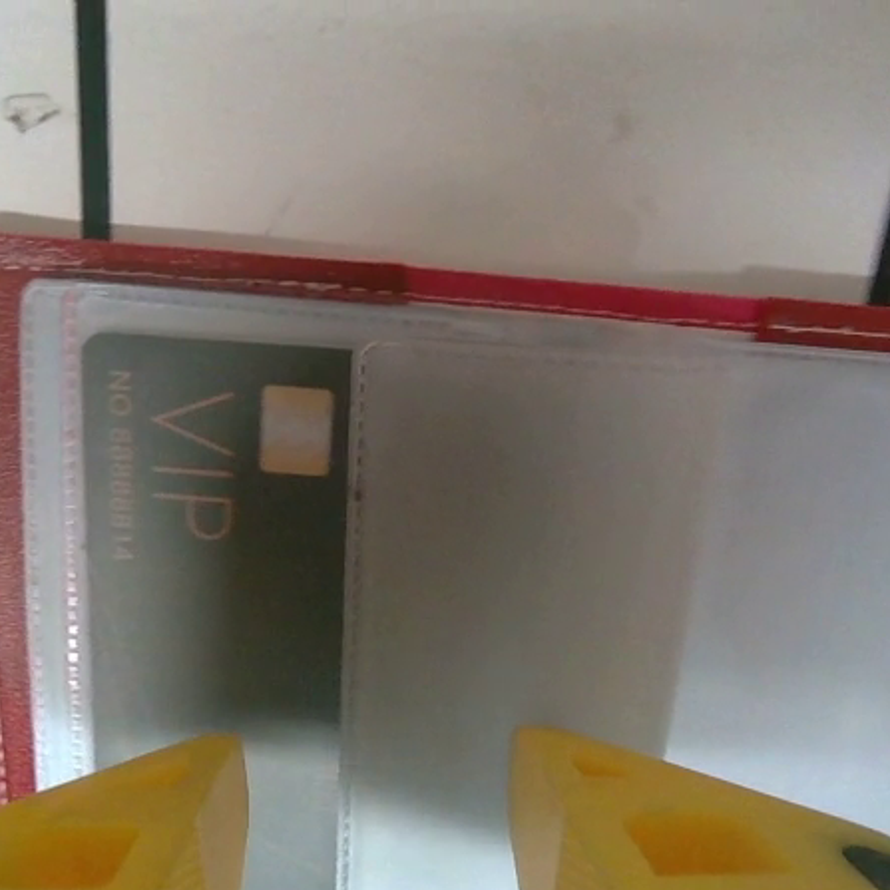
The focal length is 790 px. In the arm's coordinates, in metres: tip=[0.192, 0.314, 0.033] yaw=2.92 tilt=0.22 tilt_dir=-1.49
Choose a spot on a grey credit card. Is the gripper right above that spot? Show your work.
Grey credit card: at (212, 439)
Where the gripper would land: (383, 709)
Gap right in the image ≈ -0.021 m
Gap up in the image ≈ 0.038 m
Image right, in the arm's axes = (cos(yaw), sin(yaw)) = (cos(2.92), sin(2.92)) = (-0.976, 0.220)
Image up, in the arm's axes = (-sin(yaw), cos(yaw)) = (-0.220, -0.976)
Move = gap right × image right + gap up × image up = -0.021 × (-0.976, 0.220) + 0.038 × (-0.220, -0.976) = (0.012, -0.042) m
Goal = tip + move = (0.192, 0.314) + (0.012, -0.042) = (0.204, 0.272) m
Length of the move = √(0.012² + (-0.042)²) = 0.044 m
Lined up (within 0.02 m)? 0.044 ≥ 0.02, so no
